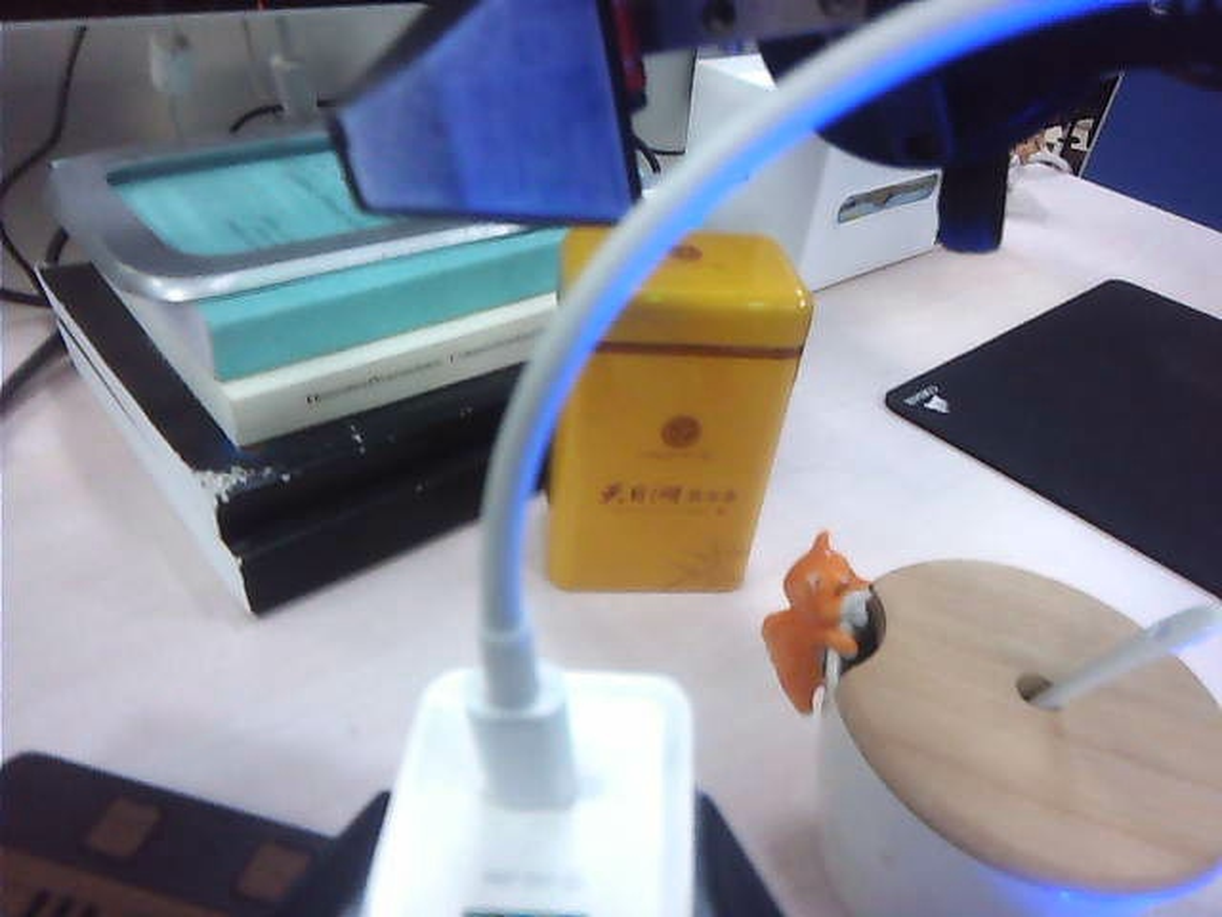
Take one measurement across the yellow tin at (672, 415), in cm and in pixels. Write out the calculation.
Actual size ≈ 14.3 cm
Edges: (627, 588), (721, 234)
Size in the image = sqrt((721 - 627)^2 + (588 - 234)^2) = 366 px
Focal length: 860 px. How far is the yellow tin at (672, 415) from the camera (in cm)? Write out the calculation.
Depth = focal length * actual size / size in the image = 860 * 14.3 / 366 = 33.6 cm
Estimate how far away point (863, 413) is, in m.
0.484
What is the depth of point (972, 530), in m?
0.411
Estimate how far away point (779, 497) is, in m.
0.415
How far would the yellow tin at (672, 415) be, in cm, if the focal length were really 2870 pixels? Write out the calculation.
Depth = focal length * actual size / size in the image = 2870 * 14.3 / 366 = 112.1 cm
